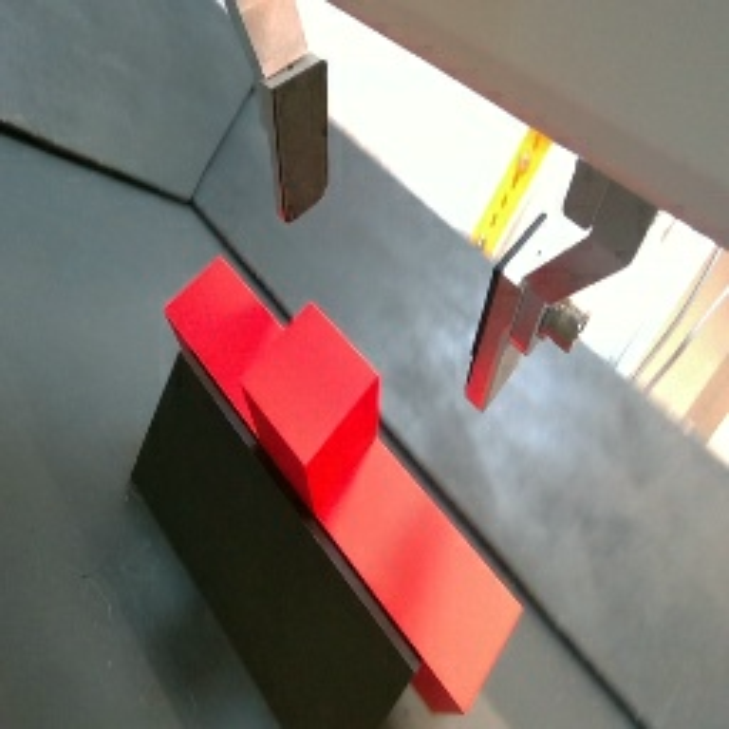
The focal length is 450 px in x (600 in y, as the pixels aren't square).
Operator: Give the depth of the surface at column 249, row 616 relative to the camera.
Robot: 15.5 centimetres
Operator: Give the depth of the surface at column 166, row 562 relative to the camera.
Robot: 16.6 centimetres
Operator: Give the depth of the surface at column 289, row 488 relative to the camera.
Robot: 15.2 centimetres
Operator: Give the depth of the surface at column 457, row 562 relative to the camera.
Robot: 14.2 centimetres
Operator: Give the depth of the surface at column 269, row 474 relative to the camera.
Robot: 15.1 centimetres
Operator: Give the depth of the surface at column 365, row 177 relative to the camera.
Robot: 49.9 centimetres
